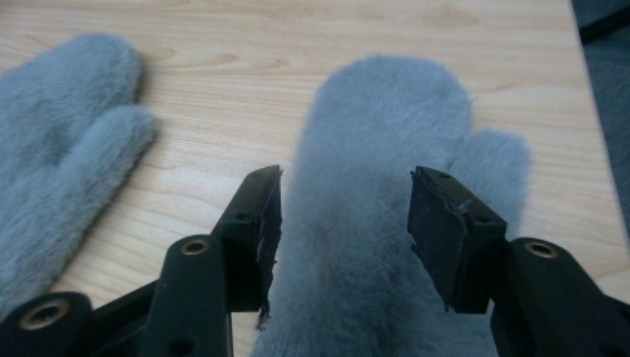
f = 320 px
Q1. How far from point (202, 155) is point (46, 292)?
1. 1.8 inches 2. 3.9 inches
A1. 2.

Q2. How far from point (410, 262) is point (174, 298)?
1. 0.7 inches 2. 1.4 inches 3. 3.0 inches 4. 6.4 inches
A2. 3.

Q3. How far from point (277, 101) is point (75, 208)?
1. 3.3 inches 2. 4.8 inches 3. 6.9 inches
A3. 2.

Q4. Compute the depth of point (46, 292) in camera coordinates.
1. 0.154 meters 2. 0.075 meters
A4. 1.

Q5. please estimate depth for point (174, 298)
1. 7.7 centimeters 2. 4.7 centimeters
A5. 2.

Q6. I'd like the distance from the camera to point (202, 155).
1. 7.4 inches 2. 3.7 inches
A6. 1.

